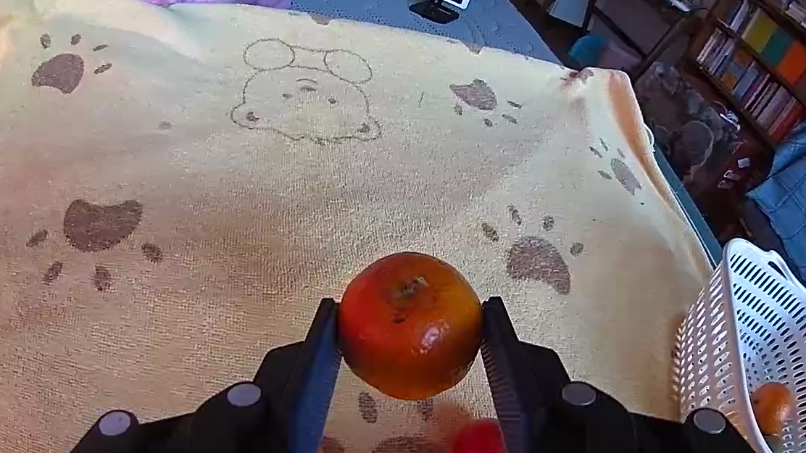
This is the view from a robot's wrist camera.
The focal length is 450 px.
> Suppose someone stood far beyond both objects, looking straight back toward the camera. Which would be farther from them, the small red fruit near (478, 448) or the reddish orange near (409, 314)?
The reddish orange
> If depth is the z coordinate along the optical axis, pointing away from the lens, is the depth of the reddish orange near (409, 314) higher than that of the small red fruit near (478, 448)?
No
> A caption banner slides in from one edge of the photo. From which edge, top or bottom, must it come to cover the small red fruit near (478, 448) before the reddish orange near (409, 314)?
Bottom
> Sorting detections by x descending, would the towel near (119, 199) come before or after an object sitting exactly at the image centre?
After
